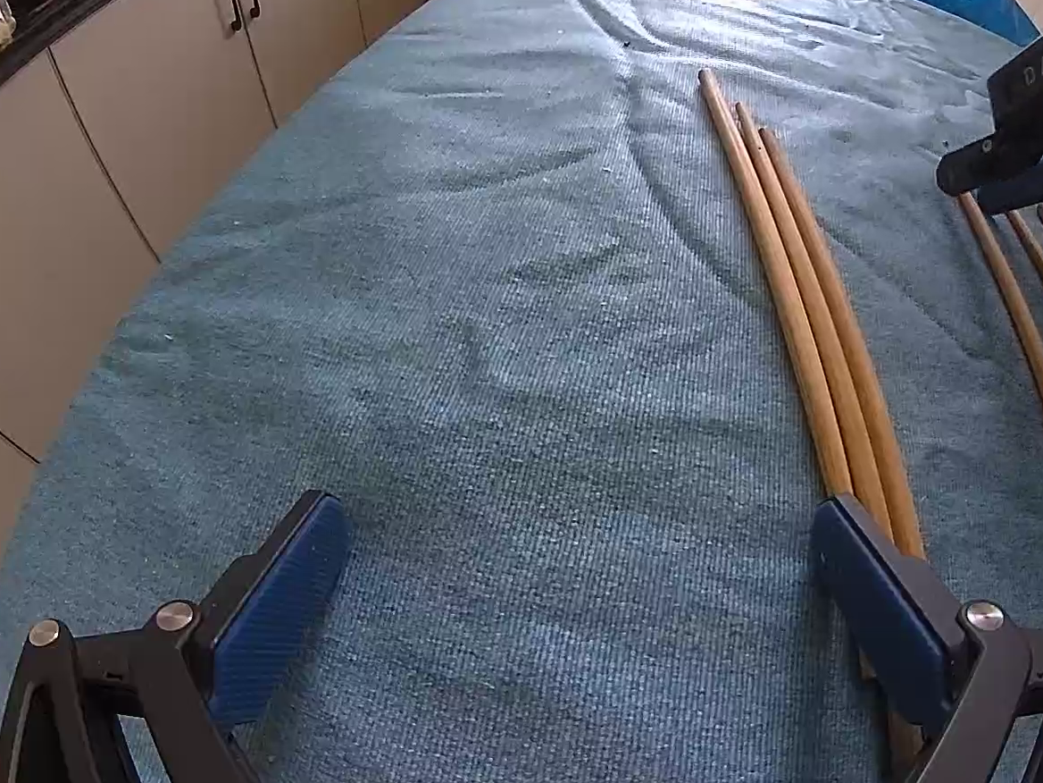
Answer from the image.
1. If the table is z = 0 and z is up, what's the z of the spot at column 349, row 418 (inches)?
0.0
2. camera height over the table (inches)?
4.5
